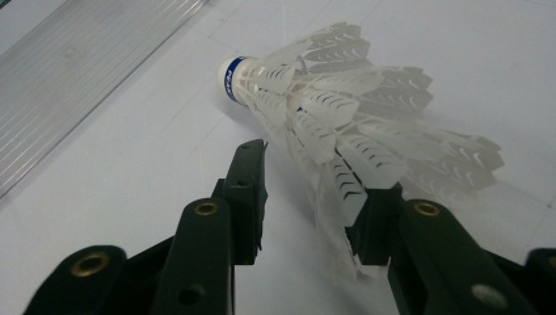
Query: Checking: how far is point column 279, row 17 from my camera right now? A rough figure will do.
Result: Roughly 8 in.
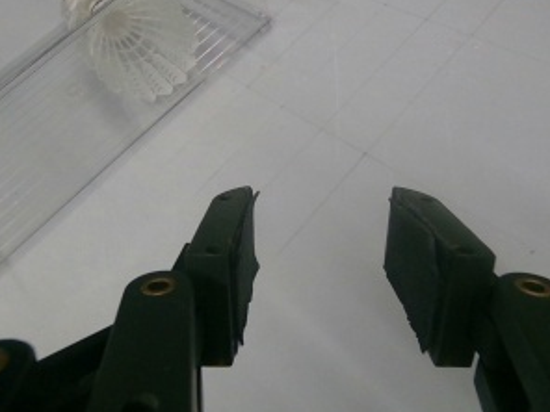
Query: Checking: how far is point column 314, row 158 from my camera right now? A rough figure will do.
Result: Roughly 9 in.
